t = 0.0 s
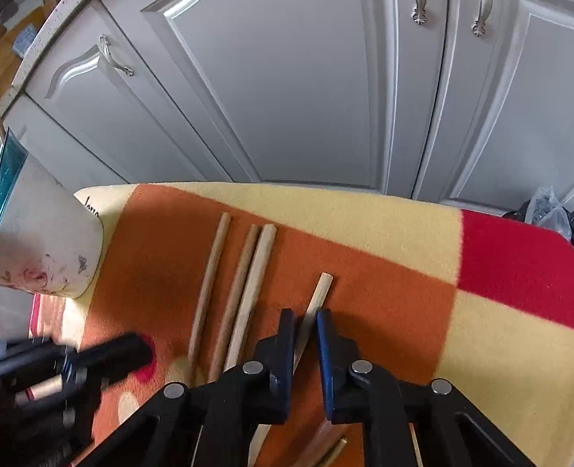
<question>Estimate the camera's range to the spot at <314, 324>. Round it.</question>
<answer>12 cm</answer>
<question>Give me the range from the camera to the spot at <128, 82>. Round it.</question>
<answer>35 cm</answer>
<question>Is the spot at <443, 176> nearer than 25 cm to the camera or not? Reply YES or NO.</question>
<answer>NO</answer>
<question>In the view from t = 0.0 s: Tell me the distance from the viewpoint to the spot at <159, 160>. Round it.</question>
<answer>62 cm</answer>
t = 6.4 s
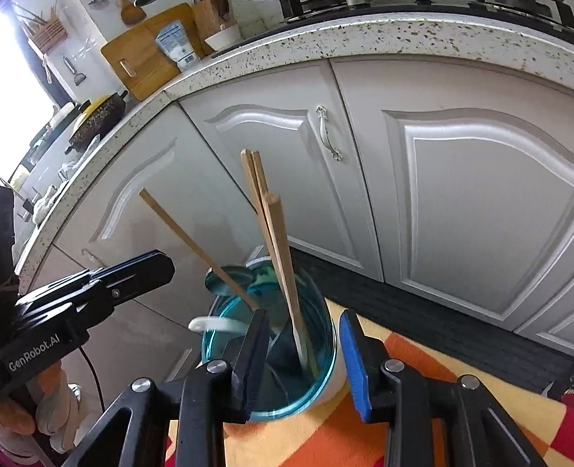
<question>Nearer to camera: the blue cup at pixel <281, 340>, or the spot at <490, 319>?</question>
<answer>the blue cup at pixel <281, 340></answer>
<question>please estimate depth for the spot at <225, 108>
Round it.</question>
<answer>49 cm</answer>
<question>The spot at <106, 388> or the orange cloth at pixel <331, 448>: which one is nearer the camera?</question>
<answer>the orange cloth at pixel <331, 448></answer>
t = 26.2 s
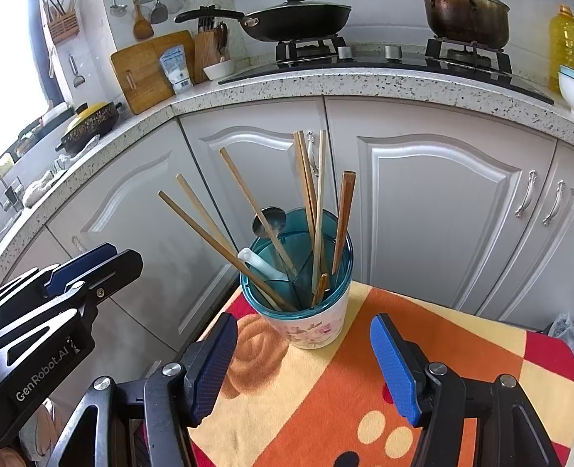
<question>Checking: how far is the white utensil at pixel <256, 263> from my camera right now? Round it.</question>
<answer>28 cm</answer>
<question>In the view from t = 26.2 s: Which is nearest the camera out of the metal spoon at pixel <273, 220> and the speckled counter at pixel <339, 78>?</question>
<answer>the metal spoon</answer>
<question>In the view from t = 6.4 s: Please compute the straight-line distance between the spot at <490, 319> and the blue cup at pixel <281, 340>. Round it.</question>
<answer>64 cm</answer>
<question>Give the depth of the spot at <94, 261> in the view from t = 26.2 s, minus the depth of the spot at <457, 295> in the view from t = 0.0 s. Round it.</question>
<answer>3 cm</answer>
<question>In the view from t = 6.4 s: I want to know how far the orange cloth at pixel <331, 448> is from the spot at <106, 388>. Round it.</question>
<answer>78 cm</answer>
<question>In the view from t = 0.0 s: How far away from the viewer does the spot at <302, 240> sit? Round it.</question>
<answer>14 cm</answer>
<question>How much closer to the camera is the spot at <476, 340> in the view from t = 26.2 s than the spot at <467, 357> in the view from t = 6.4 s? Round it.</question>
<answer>27 cm</answer>
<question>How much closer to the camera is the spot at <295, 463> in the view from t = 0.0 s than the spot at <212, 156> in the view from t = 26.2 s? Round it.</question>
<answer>61 cm</answer>
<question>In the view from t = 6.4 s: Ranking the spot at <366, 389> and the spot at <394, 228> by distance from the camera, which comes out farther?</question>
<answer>the spot at <394, 228></answer>
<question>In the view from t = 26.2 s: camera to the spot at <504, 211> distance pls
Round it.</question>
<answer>37 cm</answer>
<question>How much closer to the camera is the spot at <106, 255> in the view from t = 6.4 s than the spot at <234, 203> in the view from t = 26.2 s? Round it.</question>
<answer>29 cm</answer>
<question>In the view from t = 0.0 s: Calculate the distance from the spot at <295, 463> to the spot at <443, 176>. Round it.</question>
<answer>51 cm</answer>
